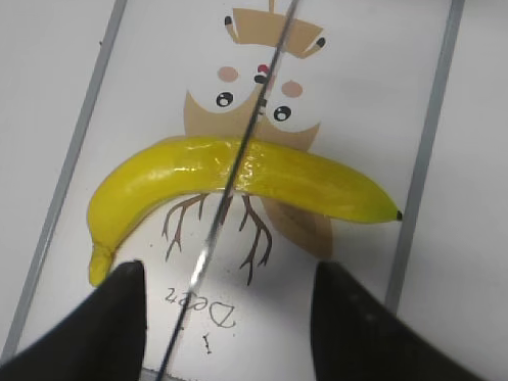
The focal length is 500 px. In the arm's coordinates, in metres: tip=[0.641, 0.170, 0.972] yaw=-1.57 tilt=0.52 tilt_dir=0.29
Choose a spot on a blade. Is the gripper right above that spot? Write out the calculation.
Blade: at (259, 110)
Going straight down, the gripper lands at: (272, 263)
Gap right in the picture ≈ -0.008 m
Gap up in the picture ≈ 0.093 m
Picture right, in the arm's axes = (cos(yaw), sin(yaw)) = (cos(-1.57), sin(-1.57)) = (0.001, -1.000)
Picture up, in the arm's axes = (-sin(yaw), cos(yaw)) = (1.000, 0.001)
Move = gap right × picture right + gap up × picture up = -0.008 × (0.001, -1.000) + 0.093 × (1.000, 0.001) = (0.093, 0.008) m
New position = tip + move = (0.641, 0.170) + (0.093, 0.008) = (0.734, 0.178) m
Length of the move = √(0.093² + 0.008²) = 0.093 m
Lined up (within 0.02 m)? 0.093 ≥ 0.02, so no
